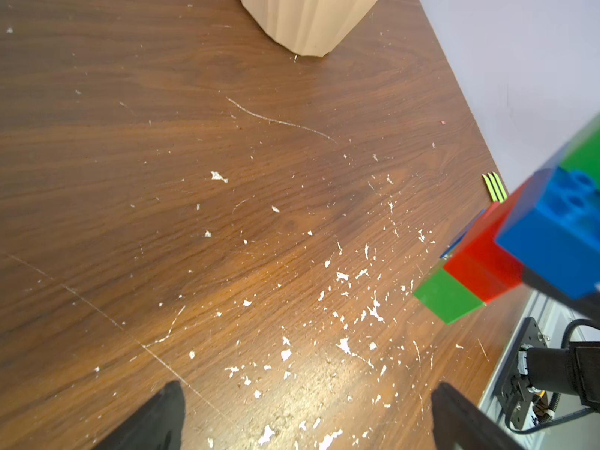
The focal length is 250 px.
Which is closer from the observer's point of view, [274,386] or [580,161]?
[580,161]

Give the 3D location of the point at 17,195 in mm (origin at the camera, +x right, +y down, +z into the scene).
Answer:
(-184, -18, 169)

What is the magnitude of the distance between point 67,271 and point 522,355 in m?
0.600

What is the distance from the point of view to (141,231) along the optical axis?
0.647 feet

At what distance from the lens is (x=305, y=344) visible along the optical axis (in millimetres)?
237

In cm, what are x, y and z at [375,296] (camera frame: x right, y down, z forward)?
(9.0, 8.1, 29.6)

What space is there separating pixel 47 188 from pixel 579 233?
0.923 ft

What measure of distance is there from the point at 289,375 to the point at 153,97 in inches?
10.28

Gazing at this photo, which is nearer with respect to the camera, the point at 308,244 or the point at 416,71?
the point at 308,244

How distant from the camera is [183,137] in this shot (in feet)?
0.772

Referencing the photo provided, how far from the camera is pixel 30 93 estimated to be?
0.189 m

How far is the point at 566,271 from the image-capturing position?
3.30 inches

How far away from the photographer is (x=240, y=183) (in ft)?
0.821

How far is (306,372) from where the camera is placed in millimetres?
229

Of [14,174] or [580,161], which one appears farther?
[14,174]

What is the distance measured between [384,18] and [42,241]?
594 mm

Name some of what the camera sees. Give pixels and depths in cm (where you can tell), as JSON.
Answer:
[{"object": "beige flower pot", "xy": [306, 22], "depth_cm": 29.3}, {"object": "green leg", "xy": [446, 297]}, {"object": "giraffe", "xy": [553, 241], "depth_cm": 8.3}]

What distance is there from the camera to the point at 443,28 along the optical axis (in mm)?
589
